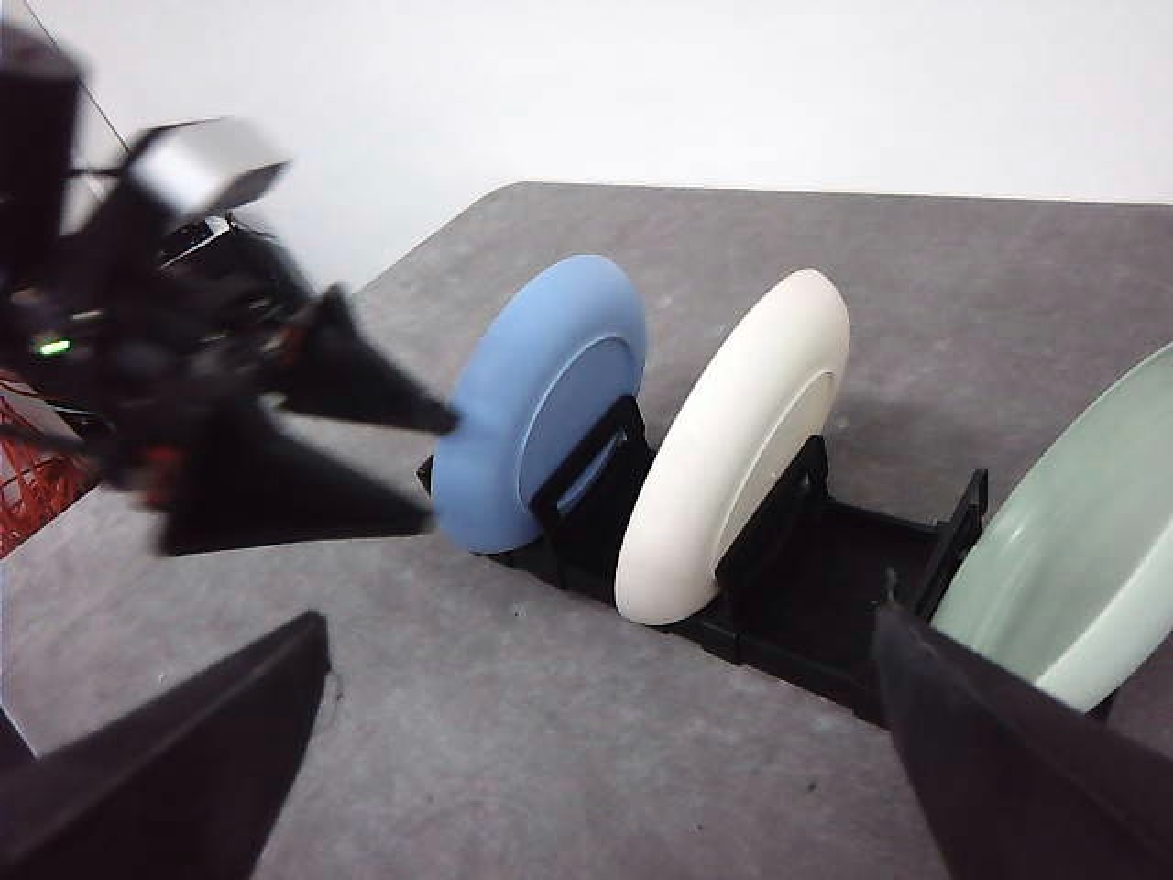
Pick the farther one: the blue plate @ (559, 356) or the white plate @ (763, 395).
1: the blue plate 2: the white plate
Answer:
1
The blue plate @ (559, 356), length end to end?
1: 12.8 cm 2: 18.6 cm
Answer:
2
